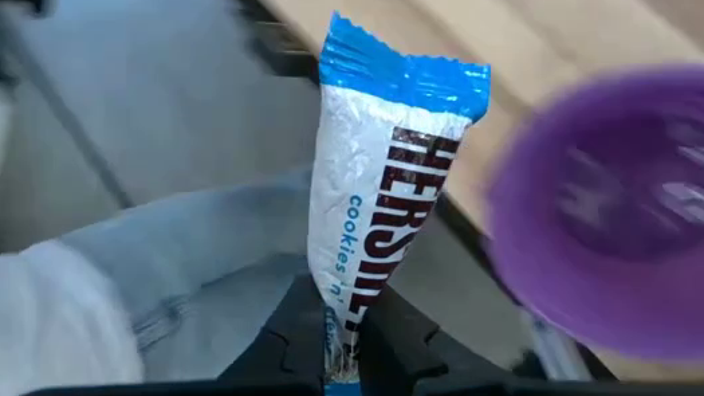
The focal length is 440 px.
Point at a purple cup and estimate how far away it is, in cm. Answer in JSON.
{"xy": [609, 192], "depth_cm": 30.6}
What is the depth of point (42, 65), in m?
2.263
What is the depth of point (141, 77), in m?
1.826
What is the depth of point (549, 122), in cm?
23.2
